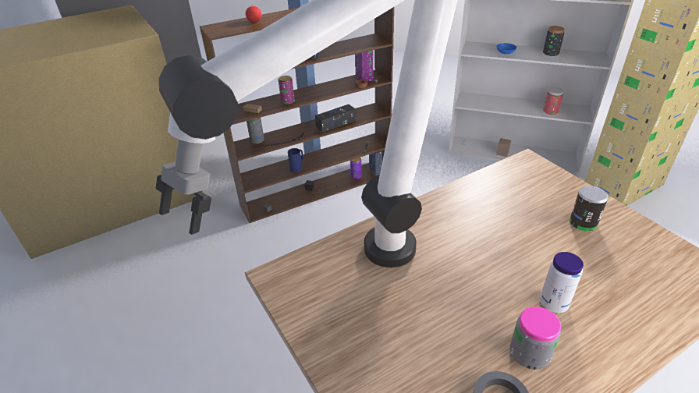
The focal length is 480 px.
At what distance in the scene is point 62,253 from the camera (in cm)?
241.3

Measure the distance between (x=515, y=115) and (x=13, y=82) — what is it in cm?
240.2

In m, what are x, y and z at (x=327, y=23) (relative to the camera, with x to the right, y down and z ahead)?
(-0.038, -0.299, 0.836)

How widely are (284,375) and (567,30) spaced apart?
2.199 m

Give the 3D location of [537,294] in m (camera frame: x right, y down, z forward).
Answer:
(0.460, 0.239, 1.185)

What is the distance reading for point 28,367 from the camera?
1.909 meters

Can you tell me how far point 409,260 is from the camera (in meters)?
1.278

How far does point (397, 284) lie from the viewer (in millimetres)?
1225

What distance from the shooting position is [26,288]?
7.341ft

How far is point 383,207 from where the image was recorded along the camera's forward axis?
1.162 meters

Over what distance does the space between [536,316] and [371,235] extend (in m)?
0.478

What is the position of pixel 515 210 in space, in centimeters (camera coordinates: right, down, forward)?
(49.0, 4.0, 143.4)

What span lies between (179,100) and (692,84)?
2.346m

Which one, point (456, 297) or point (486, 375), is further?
point (456, 297)

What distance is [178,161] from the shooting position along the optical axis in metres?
0.876

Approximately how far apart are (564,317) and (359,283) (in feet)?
1.608

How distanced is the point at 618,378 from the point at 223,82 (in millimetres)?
974

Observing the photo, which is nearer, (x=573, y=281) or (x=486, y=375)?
(x=486, y=375)

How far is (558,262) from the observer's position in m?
1.070

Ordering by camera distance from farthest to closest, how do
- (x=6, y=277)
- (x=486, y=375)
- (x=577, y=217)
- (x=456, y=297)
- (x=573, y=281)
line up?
(x=6, y=277), (x=577, y=217), (x=456, y=297), (x=573, y=281), (x=486, y=375)

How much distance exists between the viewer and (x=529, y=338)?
0.978m

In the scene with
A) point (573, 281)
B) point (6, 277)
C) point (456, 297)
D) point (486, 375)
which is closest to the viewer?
point (486, 375)

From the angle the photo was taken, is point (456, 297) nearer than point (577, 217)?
Yes
